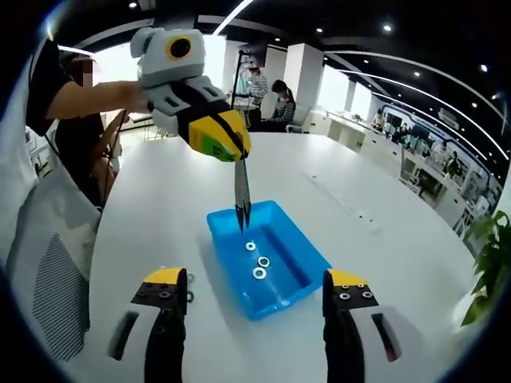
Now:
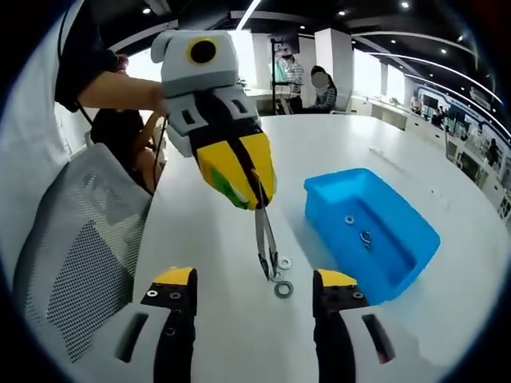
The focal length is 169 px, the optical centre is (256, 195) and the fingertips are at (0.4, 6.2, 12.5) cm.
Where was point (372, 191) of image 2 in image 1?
[276, 222]
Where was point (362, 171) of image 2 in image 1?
[269, 204]
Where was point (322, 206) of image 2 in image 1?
[221, 237]
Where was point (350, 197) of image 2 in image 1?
[256, 226]
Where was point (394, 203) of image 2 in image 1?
[293, 234]
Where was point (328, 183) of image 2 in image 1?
[231, 216]
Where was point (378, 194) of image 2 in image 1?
[280, 225]
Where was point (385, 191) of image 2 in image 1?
[286, 223]
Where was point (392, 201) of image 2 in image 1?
[291, 233]
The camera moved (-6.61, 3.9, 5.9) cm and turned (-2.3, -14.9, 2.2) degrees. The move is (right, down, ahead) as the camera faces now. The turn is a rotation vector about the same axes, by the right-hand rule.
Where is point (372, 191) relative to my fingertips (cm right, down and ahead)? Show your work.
Match in image 1: (276, 222)
Lens distortion: too large to triangulate
Estimated depth ≈ 21.6 cm
Right of the camera ≈ 17.9 cm
Down from the camera ≈ -0.6 cm
From the fingertips = (right, down, depth) - fingertips = (17.9, -0.6, 21.6) - (0.4, 6.2, 12.5) = (17.5, -6.8, 9.1) cm
Would the fingertips close on that exact spot? no
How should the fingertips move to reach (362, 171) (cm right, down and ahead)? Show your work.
Match in image 1: (269, 204)
Lens distortion: too large to triangulate
Estimated depth ≈ 22.5 cm
Right of the camera ≈ 16.5 cm
Down from the camera ≈ -3.7 cm
From the fingertips = (right, down, depth) - fingertips = (16.5, -3.7, 22.5) - (0.4, 6.2, 12.5) = (16.1, -9.9, 10.0) cm
Would the fingertips close on that exact spot? no
